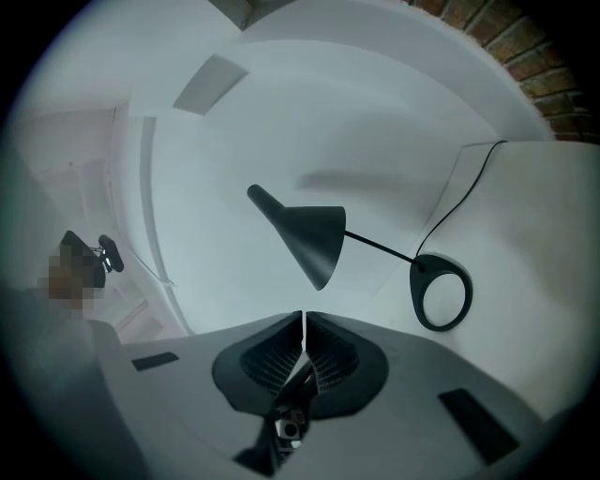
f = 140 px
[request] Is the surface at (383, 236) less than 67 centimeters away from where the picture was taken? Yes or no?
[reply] Yes.
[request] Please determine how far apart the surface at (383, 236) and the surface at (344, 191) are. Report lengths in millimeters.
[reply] Roughly 174 millimeters.
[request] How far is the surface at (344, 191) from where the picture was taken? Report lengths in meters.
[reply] Roughly 0.363 meters.
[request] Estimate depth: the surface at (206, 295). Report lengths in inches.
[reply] Roughly 29.6 inches.
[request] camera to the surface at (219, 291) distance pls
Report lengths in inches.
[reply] Roughly 26.9 inches.
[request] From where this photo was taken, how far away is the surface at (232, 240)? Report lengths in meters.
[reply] Roughly 0.517 meters.
